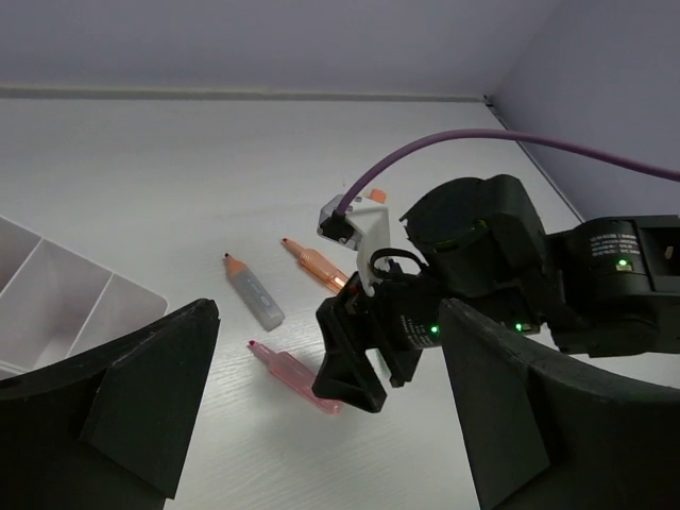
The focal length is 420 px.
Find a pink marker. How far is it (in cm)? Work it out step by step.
Pixel: (284, 367)
Endpoints: (250, 341), (340, 408)
Size in pixels = sqrt((340 - 250)**2 + (408 - 341)**2) = 112 px
Actual size ~ 11.6 cm
Depth = focal length * actual size / size in pixels = 420 * 11.6 / 112 = 43.5 cm
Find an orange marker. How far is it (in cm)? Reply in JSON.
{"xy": [310, 259], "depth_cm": 50.9}
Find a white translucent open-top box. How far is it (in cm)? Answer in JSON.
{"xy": [65, 305], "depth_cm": 37.3}
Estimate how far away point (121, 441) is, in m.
0.09
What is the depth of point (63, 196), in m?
0.46
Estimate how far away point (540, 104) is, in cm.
87.9
